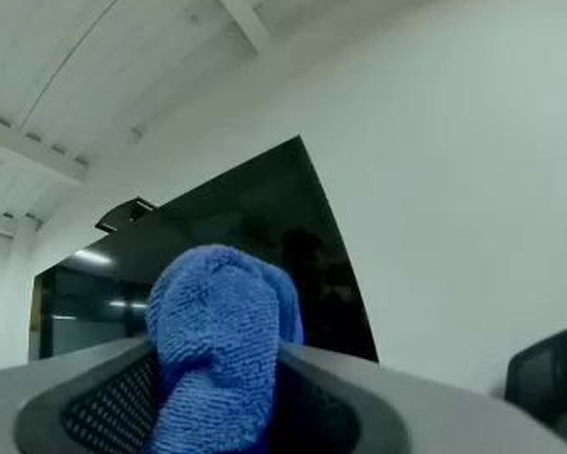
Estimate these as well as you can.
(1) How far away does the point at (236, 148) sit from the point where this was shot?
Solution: 116.8 centimeters
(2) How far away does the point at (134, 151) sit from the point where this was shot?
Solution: 153.3 centimeters
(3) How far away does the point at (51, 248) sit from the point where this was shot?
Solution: 176.2 centimeters
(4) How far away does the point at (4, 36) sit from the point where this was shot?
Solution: 65.3 centimeters
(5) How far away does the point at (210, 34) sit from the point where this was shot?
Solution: 122.6 centimeters
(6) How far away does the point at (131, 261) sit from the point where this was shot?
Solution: 57.3 centimeters
